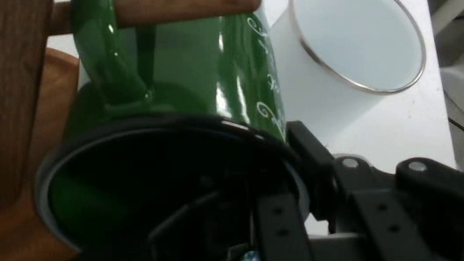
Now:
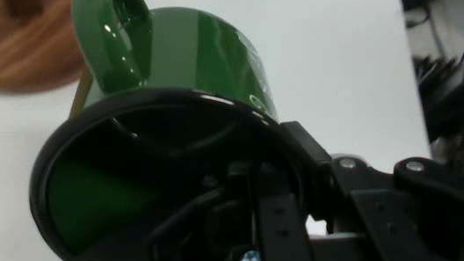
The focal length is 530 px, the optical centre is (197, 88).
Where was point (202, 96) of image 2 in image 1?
moved
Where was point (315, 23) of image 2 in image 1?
hidden
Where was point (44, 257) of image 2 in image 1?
out of view
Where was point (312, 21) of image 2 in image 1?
hidden
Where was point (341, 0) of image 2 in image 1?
hidden
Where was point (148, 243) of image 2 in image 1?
on the gripper
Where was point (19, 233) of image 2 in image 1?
out of view
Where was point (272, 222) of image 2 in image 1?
on the gripper
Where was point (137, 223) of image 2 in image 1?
on the gripper
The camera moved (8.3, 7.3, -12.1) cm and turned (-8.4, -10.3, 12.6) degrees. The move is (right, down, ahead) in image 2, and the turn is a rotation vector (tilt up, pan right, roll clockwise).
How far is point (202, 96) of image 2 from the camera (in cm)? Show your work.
Match in image 1: it moved, so can't triangulate
Depth by eye ≈ 14.5 cm
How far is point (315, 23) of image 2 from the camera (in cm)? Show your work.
Match in image 1: hidden, so can't triangulate
Depth by eye ≈ 42.3 cm
